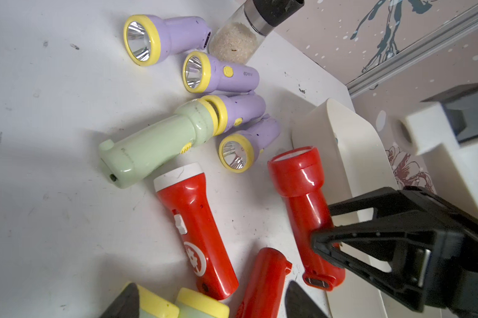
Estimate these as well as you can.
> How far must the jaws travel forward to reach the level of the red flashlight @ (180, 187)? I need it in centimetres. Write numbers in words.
Nine centimetres
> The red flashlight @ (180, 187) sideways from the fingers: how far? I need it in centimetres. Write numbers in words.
Three centimetres to the left
